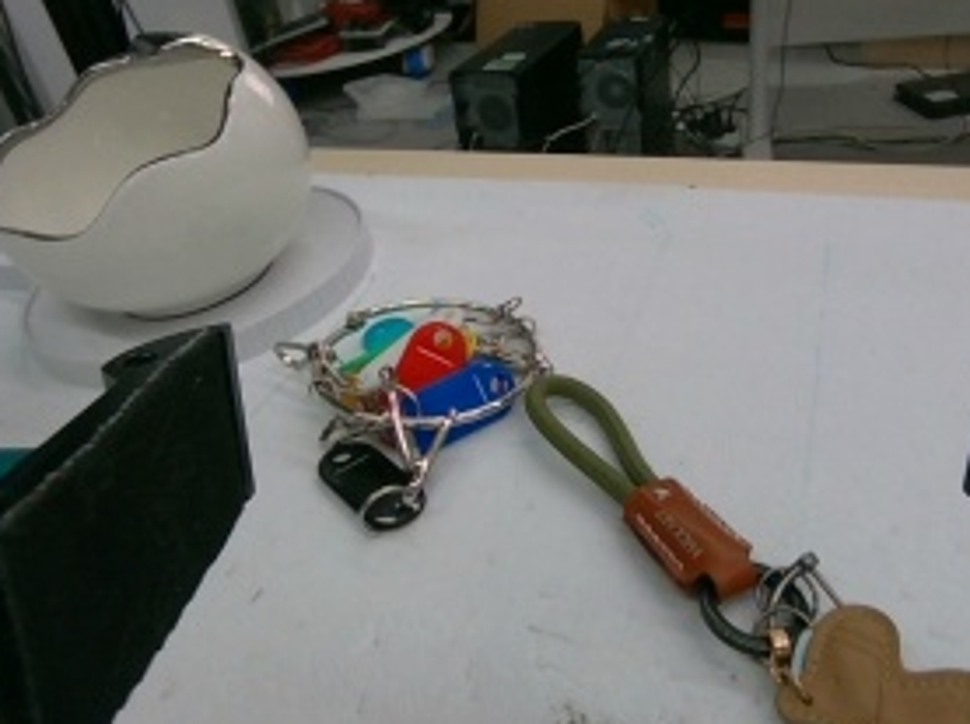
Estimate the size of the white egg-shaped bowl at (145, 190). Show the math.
Physical size ≈ 12.6 cm
Edges: (31, 280), (281, 94)
Apparent size = √((281 - 31)² + (280 - 94)²) = 312 px
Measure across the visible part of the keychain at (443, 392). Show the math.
Physical size ≈ 8.7 cm
Edges: (324, 440), (542, 353)
Apparent size = √((542 - 324)² + (440 - 353)²) = 235 px
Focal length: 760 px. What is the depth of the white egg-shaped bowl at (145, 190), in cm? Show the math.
Distance from the camera = focal length · physical size / apparent size = 760 · 12.6 / 312 = 30.7 cm
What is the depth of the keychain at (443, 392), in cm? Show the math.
Distance from the camera = focal length · physical size / apparent size = 760 · 8.7 / 235 = 28.1 cm
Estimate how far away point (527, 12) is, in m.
2.456
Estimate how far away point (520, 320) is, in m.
0.316
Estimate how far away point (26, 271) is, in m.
0.308
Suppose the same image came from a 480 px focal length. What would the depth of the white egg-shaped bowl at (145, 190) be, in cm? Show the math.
Distance from the camera = focal length · physical size / apparent size = 480 · 12.6 / 312 = 19.4 cm
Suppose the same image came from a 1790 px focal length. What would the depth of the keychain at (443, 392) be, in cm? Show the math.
Distance from the camera = focal length · physical size / apparent size = 1790 · 8.7 / 235 = 66.3 cm
